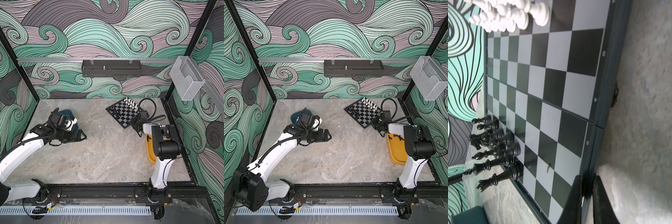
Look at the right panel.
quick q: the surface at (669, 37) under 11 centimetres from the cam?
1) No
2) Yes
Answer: 2)
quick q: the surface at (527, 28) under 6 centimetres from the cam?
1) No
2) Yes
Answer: 1)
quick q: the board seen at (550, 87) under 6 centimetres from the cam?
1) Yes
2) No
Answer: 2)
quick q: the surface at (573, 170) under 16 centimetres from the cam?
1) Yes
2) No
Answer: 1)
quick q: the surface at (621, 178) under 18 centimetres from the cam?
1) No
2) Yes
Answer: 2)
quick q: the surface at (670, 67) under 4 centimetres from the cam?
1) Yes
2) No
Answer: 2)
